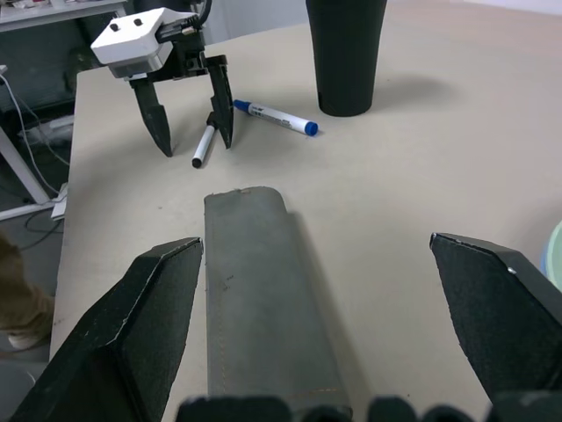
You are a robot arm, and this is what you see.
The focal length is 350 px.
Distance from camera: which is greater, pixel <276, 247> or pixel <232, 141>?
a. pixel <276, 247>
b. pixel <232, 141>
b

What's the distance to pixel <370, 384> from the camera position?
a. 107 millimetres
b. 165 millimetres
b

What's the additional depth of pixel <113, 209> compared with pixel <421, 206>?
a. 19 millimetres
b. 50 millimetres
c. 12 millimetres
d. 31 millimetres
b

